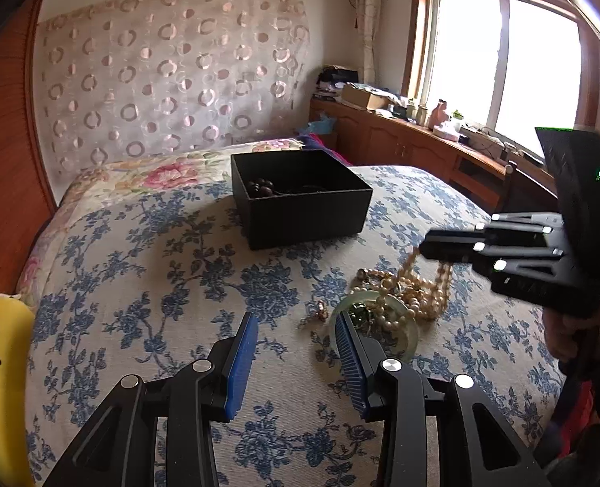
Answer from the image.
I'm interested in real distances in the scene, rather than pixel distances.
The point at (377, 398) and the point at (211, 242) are 21.7 cm apart.
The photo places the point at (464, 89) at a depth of 128.5 cm.
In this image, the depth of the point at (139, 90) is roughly 131.5 cm.
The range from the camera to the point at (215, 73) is 154.7 cm.
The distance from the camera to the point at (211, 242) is 24.1 cm.
